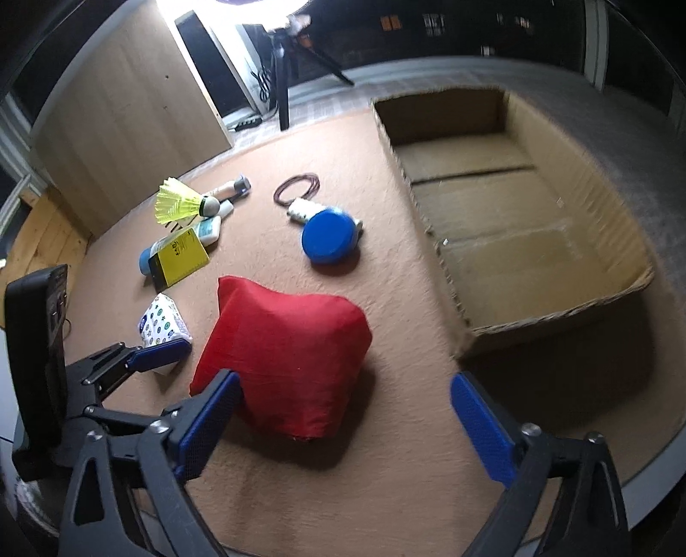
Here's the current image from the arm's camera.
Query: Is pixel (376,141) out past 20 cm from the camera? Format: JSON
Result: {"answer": true}
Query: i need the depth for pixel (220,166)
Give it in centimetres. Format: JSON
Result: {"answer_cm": 38.6}
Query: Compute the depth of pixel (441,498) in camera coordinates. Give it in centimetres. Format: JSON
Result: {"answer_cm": 12.9}
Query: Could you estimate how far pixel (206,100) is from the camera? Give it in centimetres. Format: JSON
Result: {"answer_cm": 33.1}
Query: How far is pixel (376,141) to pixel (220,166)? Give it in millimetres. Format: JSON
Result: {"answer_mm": 277}
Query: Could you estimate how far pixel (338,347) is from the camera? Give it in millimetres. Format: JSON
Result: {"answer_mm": 146}
